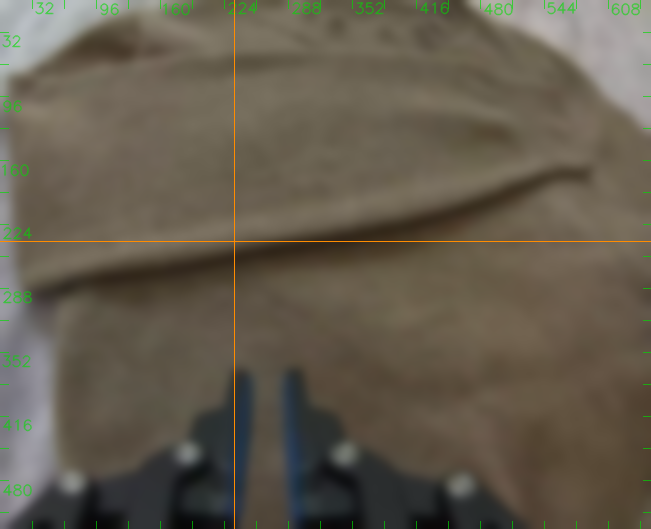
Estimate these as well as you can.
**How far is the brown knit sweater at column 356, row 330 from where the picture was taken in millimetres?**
166

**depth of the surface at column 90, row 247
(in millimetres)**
153

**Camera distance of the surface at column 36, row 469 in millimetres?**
125

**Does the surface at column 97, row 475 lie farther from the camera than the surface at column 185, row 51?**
no

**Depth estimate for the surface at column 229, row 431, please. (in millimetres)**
81

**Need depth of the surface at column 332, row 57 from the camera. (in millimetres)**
206

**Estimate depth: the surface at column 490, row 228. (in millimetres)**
195

